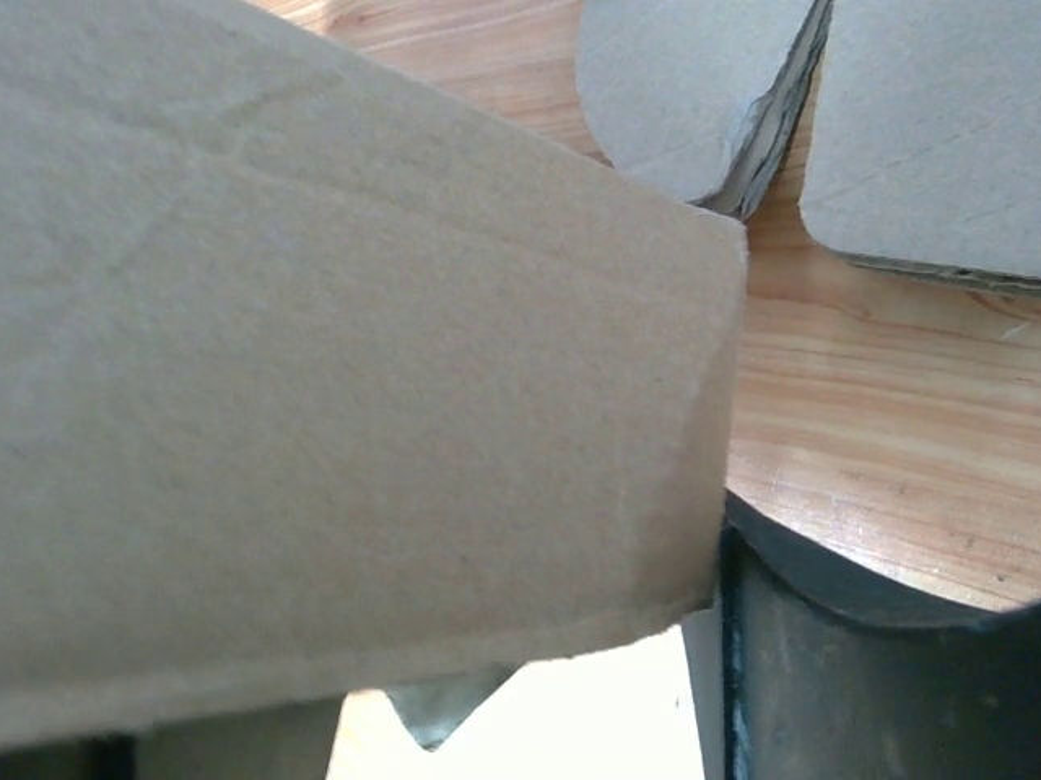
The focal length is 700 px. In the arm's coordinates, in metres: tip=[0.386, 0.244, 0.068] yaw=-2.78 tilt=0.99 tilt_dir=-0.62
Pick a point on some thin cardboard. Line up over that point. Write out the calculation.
Thin cardboard: pixel (692, 69)
Going straight down, the gripper lands at: (653, 436)
Error right in the image ~ 0.022 m
Error up in the image ~ 0.085 m
Image right, in the arm's axes = (cos(yaw), sin(yaw)) = (cos(-2.78), sin(-2.78)) = (-0.935, -0.354)
Image up, in the arm's axes = (-sin(yaw), cos(yaw)) = (0.354, -0.935)
Move = error right * image right + error up * image up = 0.022 * (-0.935, -0.354) + 0.085 * (0.354, -0.935) = (0.010, -0.087) m
Target = tip + move = (0.386, 0.244) + (0.010, -0.087) = (0.396, 0.157) m
Length of the move = sqrt(0.010**2 + (-0.087)**2) = 0.088 m
Already lined up (within 0.02 m)? 0.088 >= 0.02, so no
